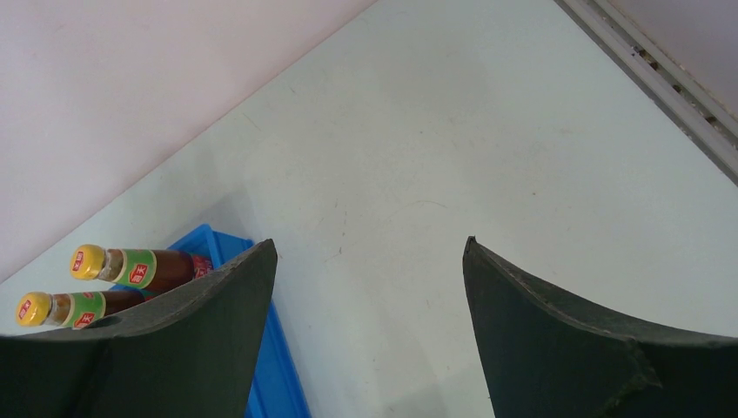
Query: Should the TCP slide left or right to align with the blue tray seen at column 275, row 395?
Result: Left
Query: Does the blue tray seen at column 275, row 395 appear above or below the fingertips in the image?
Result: Below
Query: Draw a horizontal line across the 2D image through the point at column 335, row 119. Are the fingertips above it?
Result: No
